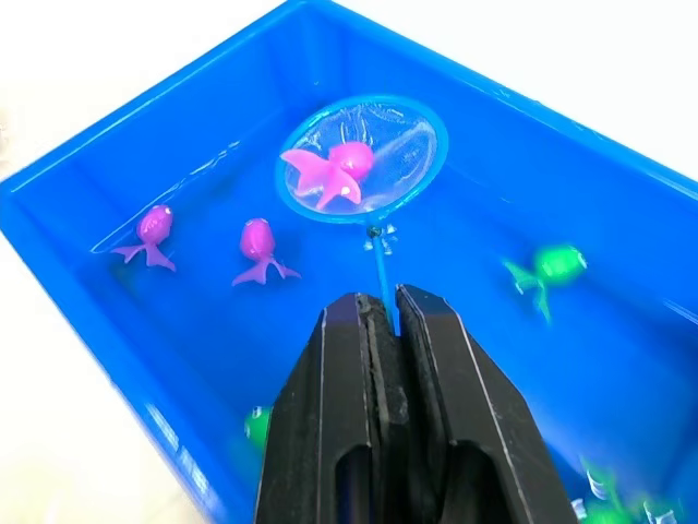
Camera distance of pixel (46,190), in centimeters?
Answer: 20.1 centimeters
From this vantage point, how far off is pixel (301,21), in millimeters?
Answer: 241 millimeters
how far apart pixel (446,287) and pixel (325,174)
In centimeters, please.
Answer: 8.2 centimeters
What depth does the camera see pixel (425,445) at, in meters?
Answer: 0.061 meters
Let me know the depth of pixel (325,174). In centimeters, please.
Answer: 17.0 centimeters
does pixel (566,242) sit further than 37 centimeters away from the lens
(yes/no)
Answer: no
